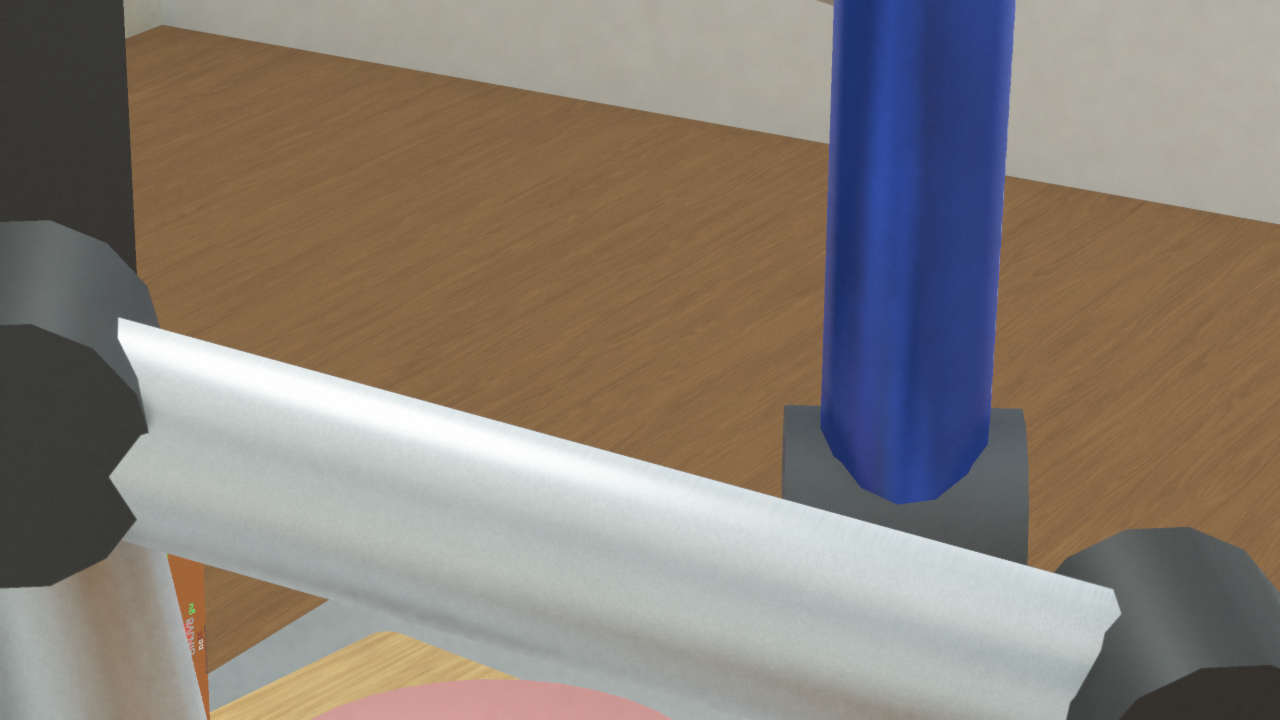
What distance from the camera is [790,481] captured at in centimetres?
168.8

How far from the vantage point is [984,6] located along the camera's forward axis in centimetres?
155.5

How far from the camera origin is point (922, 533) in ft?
5.526

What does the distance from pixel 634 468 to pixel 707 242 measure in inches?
130.75

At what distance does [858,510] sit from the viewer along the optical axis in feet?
5.524

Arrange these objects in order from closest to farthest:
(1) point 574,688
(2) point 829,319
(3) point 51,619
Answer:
(3) point 51,619
(2) point 829,319
(1) point 574,688

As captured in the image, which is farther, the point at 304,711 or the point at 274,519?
the point at 304,711

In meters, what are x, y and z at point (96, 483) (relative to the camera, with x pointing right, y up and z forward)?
(-0.170, -0.039, 1.104)

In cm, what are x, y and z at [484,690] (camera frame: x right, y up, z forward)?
(-8.0, -16.9, 180.4)

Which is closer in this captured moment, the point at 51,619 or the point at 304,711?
the point at 51,619

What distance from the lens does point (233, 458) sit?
1.095 meters

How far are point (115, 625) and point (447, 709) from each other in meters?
0.657

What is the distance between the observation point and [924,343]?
64.48 inches

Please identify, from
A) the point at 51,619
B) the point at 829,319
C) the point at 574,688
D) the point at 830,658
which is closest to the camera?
the point at 830,658

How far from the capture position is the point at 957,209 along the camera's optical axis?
1.603m

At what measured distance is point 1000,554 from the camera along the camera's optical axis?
5.528ft

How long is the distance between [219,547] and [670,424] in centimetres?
275.0

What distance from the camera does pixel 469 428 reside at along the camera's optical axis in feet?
3.613

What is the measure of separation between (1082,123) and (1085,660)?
358.4 centimetres

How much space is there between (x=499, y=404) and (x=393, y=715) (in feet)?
6.973

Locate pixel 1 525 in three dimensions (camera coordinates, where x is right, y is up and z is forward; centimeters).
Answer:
(-20.0, -5.2, 110.6)

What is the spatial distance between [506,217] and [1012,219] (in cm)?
64.5
